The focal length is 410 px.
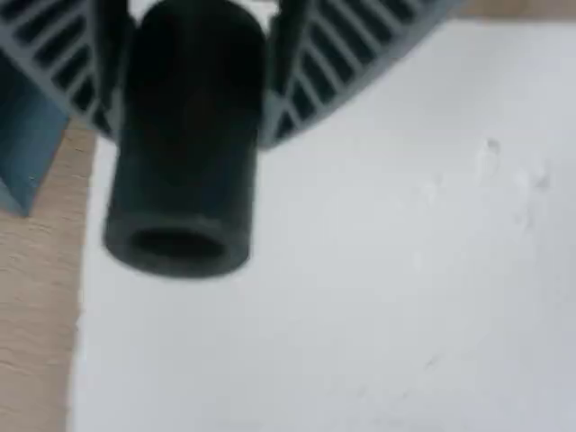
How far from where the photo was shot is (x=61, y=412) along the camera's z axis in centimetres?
24.2

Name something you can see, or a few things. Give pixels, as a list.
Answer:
- black sleeve [185, 145]

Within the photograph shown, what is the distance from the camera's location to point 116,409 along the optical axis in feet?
0.809

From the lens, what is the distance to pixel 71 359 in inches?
9.86

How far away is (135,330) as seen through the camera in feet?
0.851

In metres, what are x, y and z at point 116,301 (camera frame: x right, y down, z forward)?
(-0.106, 0.058, 0.261)

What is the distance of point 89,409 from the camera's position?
0.244 meters

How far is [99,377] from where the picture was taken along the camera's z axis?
0.249 metres

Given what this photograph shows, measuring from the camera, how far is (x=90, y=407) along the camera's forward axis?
0.244 meters

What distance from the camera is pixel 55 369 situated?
0.815ft
